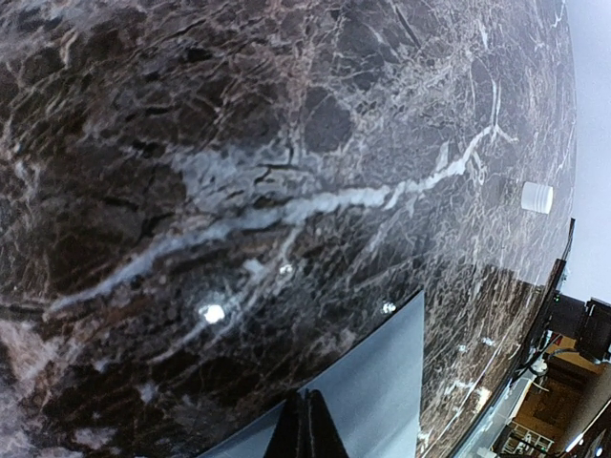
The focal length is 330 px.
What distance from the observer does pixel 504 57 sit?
0.455ft

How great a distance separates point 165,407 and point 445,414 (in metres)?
0.223

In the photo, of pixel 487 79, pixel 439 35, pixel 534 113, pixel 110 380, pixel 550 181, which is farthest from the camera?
pixel 550 181

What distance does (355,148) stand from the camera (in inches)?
3.36

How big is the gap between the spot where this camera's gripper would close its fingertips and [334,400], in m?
0.019

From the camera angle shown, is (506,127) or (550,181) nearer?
(506,127)

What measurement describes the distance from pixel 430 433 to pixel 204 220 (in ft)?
0.772

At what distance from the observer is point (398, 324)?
12.0cm

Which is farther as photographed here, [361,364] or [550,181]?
[550,181]

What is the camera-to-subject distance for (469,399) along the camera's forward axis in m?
0.076

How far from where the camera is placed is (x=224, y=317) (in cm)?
7.3

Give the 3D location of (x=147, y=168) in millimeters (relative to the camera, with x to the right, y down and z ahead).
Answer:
(-28, -11, 56)

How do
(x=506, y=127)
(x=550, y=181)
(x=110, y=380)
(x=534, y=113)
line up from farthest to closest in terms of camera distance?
(x=550, y=181)
(x=534, y=113)
(x=506, y=127)
(x=110, y=380)

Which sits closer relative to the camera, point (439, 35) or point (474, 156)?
point (439, 35)

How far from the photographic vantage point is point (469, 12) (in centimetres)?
10.9

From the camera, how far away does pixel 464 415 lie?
0.253ft

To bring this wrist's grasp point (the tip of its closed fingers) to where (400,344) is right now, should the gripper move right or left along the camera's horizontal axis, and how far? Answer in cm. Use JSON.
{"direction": "right", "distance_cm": 4.0}

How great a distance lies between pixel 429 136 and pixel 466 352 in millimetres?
158

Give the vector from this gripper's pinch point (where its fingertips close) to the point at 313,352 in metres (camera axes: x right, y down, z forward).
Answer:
(0.002, -0.017, 0.002)

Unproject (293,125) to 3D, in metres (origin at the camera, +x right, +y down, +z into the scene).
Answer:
(-0.001, -0.024, 0.072)

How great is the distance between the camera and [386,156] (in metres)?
0.094

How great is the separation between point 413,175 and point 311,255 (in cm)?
4.7

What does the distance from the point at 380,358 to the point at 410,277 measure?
33 millimetres

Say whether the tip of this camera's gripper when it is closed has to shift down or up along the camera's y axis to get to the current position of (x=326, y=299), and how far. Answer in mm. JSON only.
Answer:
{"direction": "up", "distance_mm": 35}

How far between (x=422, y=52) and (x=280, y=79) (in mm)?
60

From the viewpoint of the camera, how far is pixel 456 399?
0.275ft

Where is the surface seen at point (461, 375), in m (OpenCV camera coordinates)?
(0.118, 0.104, 0.199)
